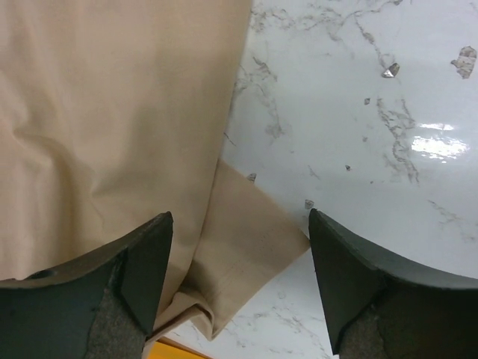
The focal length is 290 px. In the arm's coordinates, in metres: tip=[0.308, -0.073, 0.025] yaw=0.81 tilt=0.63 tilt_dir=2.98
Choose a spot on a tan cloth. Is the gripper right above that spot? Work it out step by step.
Tan cloth: pixel (116, 86)
Spot straight below the gripper: (250, 204)
Offset right in the image ≈ -0.081 m
Offset up in the image ≈ 0.061 m
Image right, in the arm's axes = (cos(yaw), sin(yaw)) = (cos(0.81), sin(0.81)) = (0.689, 0.724)
Image up, in the arm's axes = (-sin(yaw), cos(yaw)) = (-0.724, 0.689)
Move = offset right × image right + offset up × image up = -0.081 × (0.689, 0.724) + 0.061 × (-0.724, 0.689) = (-0.100, -0.017) m
Target = tip + move = (0.308, -0.073) + (-0.100, -0.017) = (0.208, -0.090) m
Length of the move = √((-0.100)² + (-0.017)²) = 0.101 m
Lined up (within 0.02 m)? 0.101 ≥ 0.02, so no
